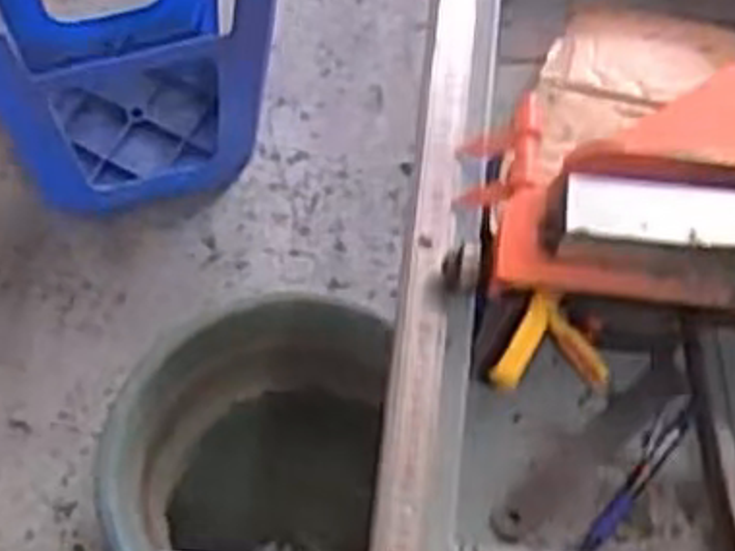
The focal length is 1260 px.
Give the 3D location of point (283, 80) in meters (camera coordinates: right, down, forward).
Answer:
(-0.114, -0.260, 1.705)

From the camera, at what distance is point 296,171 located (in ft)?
5.32

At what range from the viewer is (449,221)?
88.0 centimetres

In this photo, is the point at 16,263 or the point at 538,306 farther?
the point at 16,263

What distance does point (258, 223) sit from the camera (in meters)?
1.57

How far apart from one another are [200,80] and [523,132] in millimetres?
830

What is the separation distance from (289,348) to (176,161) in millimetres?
313

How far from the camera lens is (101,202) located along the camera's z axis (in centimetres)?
156.3

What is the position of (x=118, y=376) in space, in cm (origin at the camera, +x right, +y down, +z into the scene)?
(-29.5, 11.9, 148.0)

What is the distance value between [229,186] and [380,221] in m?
0.19

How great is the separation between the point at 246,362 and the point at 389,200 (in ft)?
0.99

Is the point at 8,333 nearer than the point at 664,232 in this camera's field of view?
No

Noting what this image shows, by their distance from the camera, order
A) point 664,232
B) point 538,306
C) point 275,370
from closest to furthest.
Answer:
point 664,232 < point 538,306 < point 275,370

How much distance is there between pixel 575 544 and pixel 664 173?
0.24 m

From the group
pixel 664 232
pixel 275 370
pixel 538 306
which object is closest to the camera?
pixel 664 232

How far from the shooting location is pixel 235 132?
5.060ft

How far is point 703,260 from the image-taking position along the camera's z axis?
78.6cm

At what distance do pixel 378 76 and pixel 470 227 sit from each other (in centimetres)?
86.5

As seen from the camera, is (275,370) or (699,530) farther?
(275,370)

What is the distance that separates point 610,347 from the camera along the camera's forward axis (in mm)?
900

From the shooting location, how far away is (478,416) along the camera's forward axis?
0.88 metres

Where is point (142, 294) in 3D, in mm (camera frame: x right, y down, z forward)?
(-274, 23, 1521)

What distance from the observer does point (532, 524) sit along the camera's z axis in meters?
0.83
